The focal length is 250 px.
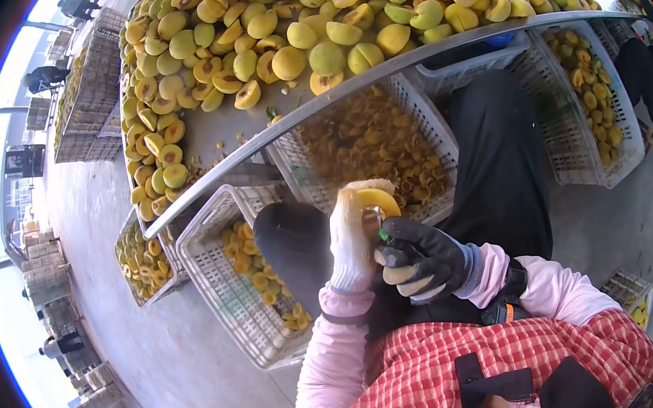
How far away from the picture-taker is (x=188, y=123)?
486 mm

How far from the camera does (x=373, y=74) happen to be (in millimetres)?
319

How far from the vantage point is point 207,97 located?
40.9 centimetres

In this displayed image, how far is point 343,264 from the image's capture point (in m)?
0.287

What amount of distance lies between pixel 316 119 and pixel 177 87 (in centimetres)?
45.3

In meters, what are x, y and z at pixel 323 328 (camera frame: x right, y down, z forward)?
(-0.007, 0.169, 0.305)

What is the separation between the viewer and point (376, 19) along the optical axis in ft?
1.038

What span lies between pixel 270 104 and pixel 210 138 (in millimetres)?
153

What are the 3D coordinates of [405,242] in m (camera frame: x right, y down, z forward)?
(0.084, 0.042, 0.254)

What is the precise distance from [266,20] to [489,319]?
57.4 centimetres

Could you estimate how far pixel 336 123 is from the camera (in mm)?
745

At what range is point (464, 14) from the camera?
0.865 feet

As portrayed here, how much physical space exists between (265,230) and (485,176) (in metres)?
0.408

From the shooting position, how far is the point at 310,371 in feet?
0.964

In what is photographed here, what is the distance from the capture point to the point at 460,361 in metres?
0.183

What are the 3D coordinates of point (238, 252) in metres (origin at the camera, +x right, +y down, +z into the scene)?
(-0.328, 0.177, 0.857)
